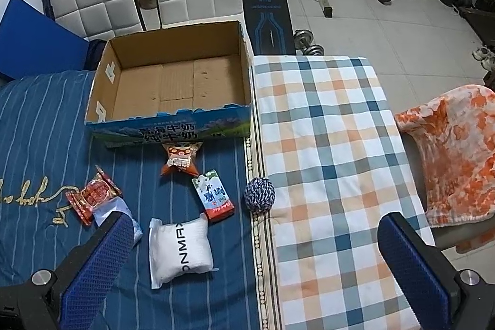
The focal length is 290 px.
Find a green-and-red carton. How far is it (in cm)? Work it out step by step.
Location: (213, 195)
Endpoints: (202, 174), (224, 217)
Apparent span = sqrt((224 - 202)**2 + (217 - 174)**2) = 48 px
Real span ~ 9.1 cm
Depth = focal length * real span / apparent span = 290 * 9.1 / 48 = 55.0 cm
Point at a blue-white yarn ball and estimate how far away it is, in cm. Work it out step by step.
Location: (259, 195)
Endpoints: (260, 177), (260, 213)
Apparent span = 213 - 177 = 36 px
Real span ~ 6.5 cm
Depth = focal length * real span / apparent span = 290 * 6.5 / 36 = 52.4 cm
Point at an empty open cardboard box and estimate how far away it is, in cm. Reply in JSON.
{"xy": [172, 79], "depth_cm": 69.0}
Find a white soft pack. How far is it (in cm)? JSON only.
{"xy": [180, 252], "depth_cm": 45.4}
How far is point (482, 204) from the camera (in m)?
0.52
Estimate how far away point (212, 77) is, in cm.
69.1
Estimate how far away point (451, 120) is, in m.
0.66
